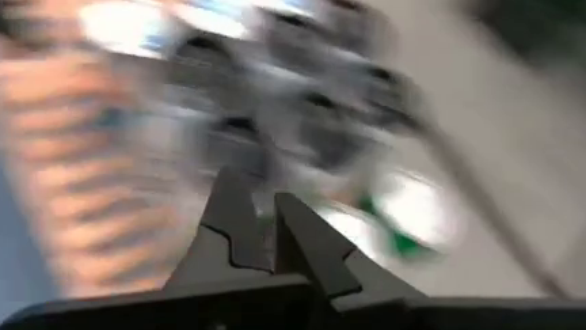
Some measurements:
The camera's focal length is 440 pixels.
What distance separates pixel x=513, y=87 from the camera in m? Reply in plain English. Roughly 2.41 meters from the viewpoint.
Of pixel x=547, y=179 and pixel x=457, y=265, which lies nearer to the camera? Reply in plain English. It's pixel x=457, y=265.
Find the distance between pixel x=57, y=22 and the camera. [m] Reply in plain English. The camera is 0.39 meters from pixel x=57, y=22.
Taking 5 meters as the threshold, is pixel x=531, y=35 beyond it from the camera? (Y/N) N
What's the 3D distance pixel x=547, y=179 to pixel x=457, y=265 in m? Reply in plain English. I'd say 0.79 meters.
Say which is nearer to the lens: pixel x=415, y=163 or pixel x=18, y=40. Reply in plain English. It looks like pixel x=18, y=40 is nearer.
